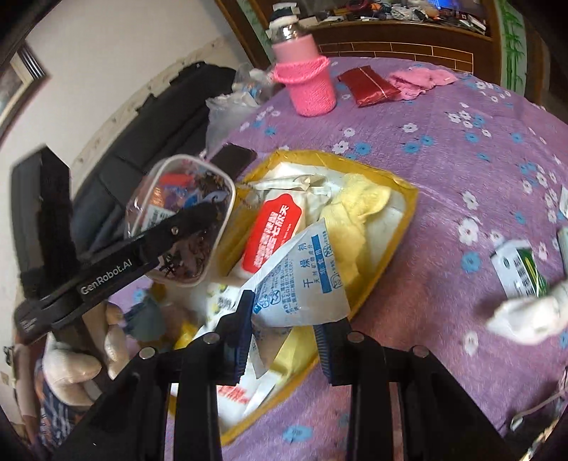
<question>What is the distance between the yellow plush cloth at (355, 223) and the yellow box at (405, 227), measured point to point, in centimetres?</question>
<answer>around 4.0 centimetres</answer>
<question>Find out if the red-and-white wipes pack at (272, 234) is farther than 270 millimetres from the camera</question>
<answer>no</answer>
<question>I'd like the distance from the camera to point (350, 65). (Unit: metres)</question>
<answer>around 0.400 metres</answer>
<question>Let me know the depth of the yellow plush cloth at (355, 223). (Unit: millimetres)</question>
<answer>around 162 millimetres</answer>
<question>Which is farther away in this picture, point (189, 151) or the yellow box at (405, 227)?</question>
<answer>point (189, 151)</answer>
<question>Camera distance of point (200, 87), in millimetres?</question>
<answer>around 955 millimetres</answer>
